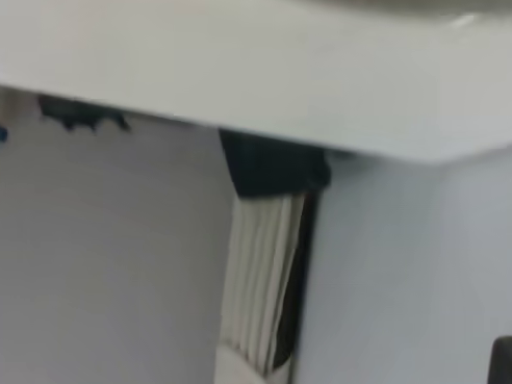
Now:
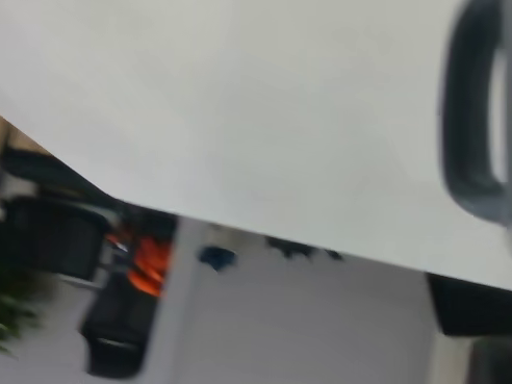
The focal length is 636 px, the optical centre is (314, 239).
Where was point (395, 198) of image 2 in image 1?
[141, 19]
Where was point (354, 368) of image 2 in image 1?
[154, 243]
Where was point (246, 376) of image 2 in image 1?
[34, 261]
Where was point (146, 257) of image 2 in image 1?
out of view
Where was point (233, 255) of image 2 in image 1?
[6, 132]
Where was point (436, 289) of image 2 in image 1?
[231, 155]
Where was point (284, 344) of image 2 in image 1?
[75, 225]
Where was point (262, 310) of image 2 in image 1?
[45, 190]
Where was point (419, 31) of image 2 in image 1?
out of view
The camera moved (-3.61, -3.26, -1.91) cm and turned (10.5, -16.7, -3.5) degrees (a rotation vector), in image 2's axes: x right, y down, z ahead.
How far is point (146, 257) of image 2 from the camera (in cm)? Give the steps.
Match in image 1: out of view, so can't triangulate
Depth by eye: about 318.1 cm
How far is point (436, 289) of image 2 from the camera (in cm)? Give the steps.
Match in image 1: (231, 155)
Lens distortion: small
Corrected for the turn = (231, 155) rotated by (-10.5, 16.7, 3.5) degrees = (420, 274)
Parallax in x = 420 - 436 = -16 px
Pixels from centre = 420 - 314 = 106 px
Depth = (focal length * move right - pixels from centre * move ahead) / parallax = (636 * (-3.61) - 106 * (-1.91)) / (-16) = (-2295.96 - (-202.46)) / (-16) = -2093.5 / (-16) = 130.8 cm
